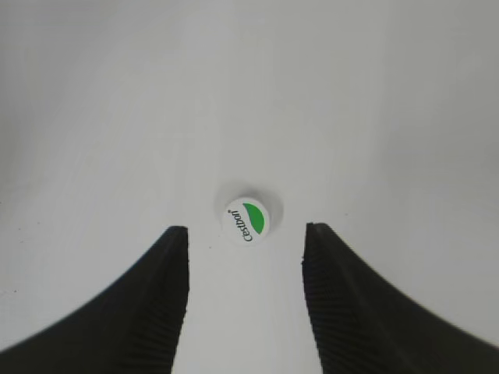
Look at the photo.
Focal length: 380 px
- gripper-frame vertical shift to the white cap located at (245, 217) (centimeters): down: 4.2
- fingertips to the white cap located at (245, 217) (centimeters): 10.1
